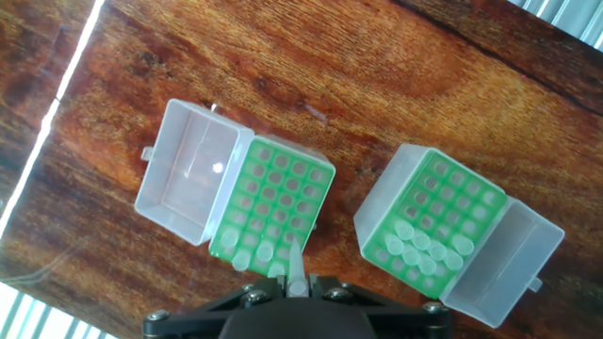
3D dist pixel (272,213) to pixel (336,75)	20.3 centimetres
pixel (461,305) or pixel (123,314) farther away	Pixel (123,314)
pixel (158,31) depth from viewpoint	51.1 centimetres
